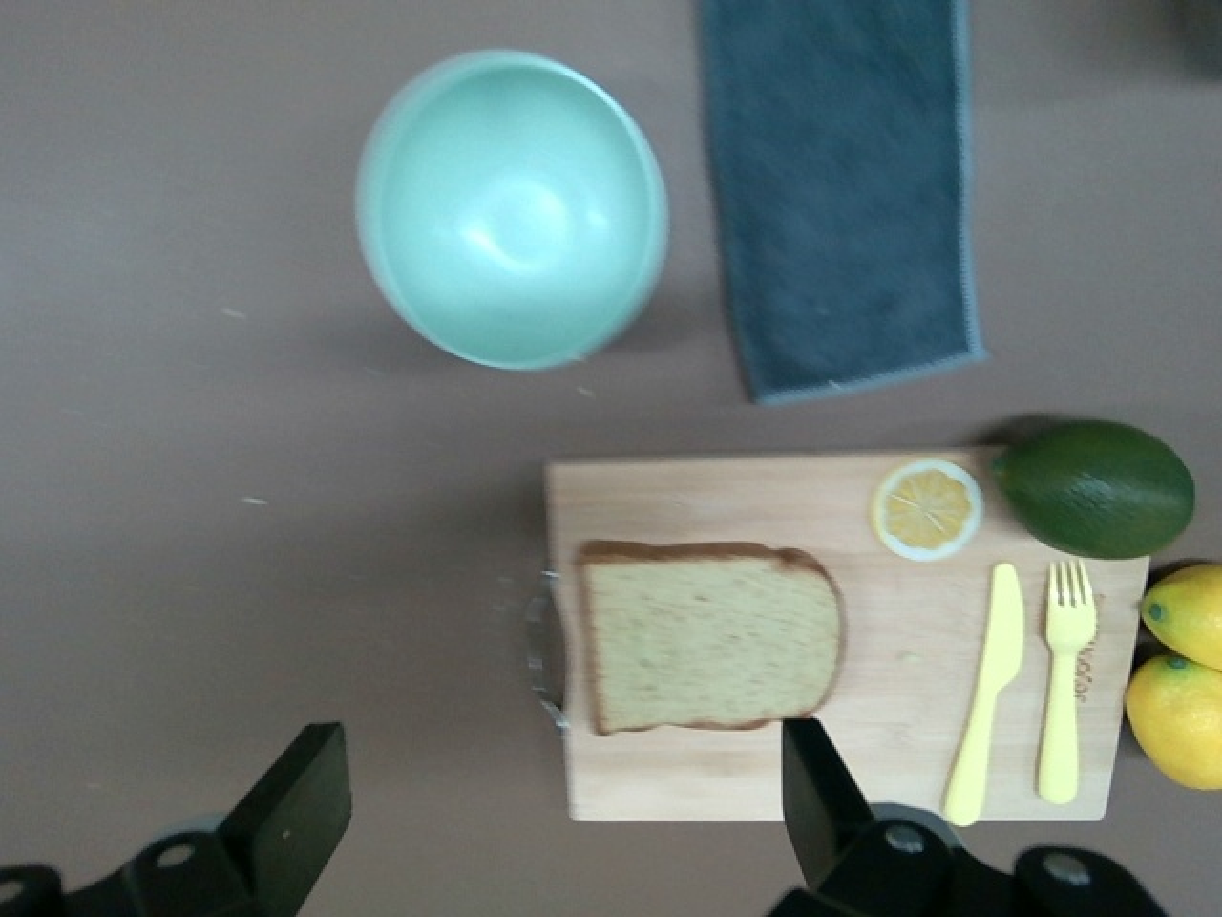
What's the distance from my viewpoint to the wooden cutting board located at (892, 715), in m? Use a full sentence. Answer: Looking through the camera, the wooden cutting board located at (892, 715) is about 0.439 meters away.
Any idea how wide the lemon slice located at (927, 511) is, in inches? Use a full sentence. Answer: The estimated width of the lemon slice located at (927, 511) is 2.3 inches.
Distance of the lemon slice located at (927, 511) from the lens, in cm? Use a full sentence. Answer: The camera sees the lemon slice located at (927, 511) at a depth of 39.8 centimeters.
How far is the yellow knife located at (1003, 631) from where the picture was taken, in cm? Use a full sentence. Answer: The yellow knife located at (1003, 631) is at a depth of 41.7 centimeters.
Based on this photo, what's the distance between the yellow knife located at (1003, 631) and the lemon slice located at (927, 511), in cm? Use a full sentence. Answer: Between the yellow knife located at (1003, 631) and the lemon slice located at (927, 511), the distance is 8.9 centimeters.
